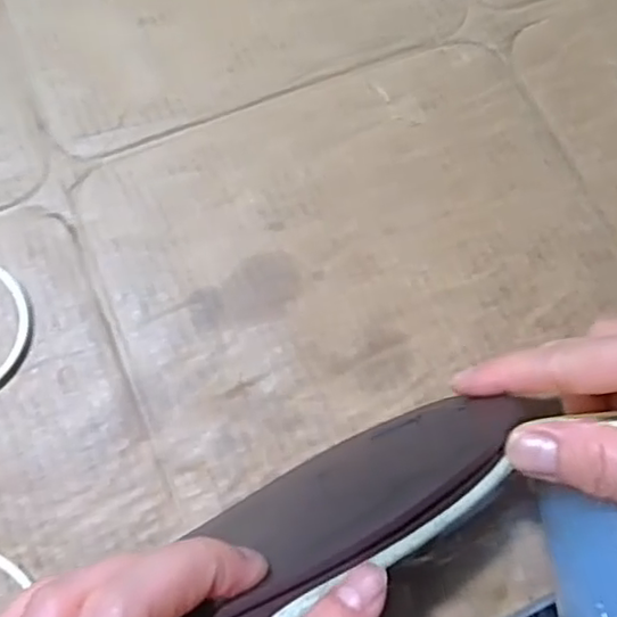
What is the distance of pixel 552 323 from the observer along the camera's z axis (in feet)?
1.090

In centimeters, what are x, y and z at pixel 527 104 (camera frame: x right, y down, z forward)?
(11.5, -10.9, 36.7)

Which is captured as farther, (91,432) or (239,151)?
(239,151)

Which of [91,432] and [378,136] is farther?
[378,136]

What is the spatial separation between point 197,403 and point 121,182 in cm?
11.4

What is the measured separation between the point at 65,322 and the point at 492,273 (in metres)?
0.198

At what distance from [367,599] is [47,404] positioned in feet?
0.561

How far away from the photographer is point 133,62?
1.186ft

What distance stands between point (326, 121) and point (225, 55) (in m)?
0.065

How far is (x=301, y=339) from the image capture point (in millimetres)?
323

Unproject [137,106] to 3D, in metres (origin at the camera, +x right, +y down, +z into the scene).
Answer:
(-0.088, -0.104, 0.353)

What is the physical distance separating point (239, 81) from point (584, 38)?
19.1 cm

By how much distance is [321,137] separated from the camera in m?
0.351

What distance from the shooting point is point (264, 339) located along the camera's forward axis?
0.321 m

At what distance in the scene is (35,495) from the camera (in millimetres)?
293

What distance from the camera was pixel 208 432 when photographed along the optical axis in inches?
12.14

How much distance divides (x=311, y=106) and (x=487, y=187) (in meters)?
0.098

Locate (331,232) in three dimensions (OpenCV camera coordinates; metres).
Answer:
(0.011, -0.038, 0.339)

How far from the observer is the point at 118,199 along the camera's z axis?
13.25 inches

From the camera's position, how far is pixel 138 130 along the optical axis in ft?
1.141
